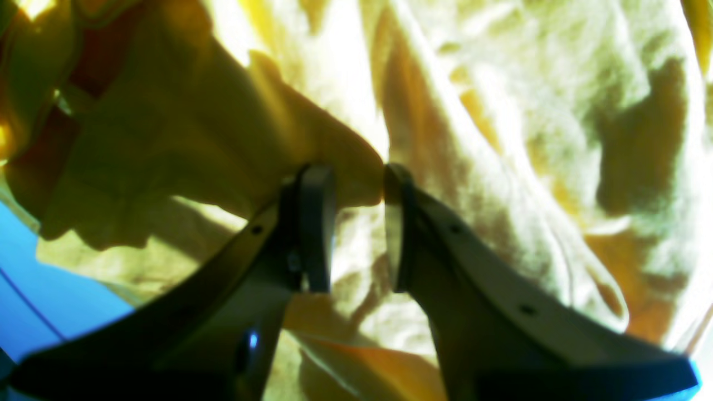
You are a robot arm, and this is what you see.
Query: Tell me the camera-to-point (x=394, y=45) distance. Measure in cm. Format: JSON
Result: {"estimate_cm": 10.8}
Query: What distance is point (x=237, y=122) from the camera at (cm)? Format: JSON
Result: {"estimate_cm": 11.1}
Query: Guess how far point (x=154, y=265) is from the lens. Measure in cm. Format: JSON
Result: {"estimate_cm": 12.1}
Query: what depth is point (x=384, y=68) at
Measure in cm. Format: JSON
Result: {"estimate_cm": 11.1}
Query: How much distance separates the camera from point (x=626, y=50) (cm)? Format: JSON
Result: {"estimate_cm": 11.0}
